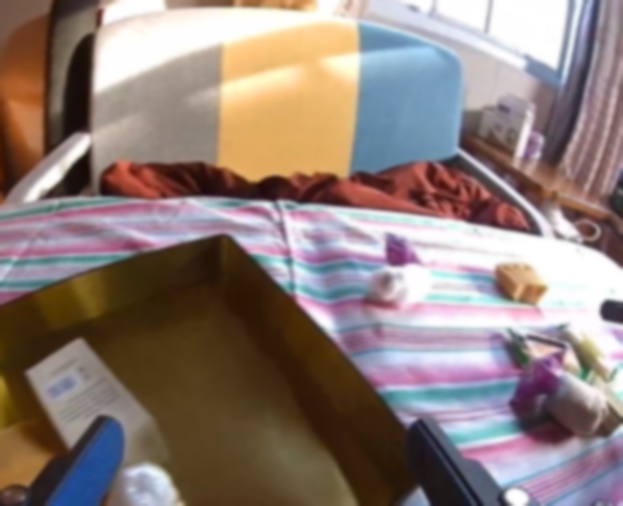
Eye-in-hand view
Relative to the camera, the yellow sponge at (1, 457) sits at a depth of 12.9 cm.
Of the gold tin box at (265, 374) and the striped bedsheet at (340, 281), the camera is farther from the striped bedsheet.
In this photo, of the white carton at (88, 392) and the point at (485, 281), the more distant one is the point at (485, 281).
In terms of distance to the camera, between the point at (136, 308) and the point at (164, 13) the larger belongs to the point at (164, 13).
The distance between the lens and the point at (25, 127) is 96.9 cm.
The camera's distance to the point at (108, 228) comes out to 41.4 cm.
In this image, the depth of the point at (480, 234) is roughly 58.8 cm.
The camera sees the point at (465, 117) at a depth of 139.1 cm.
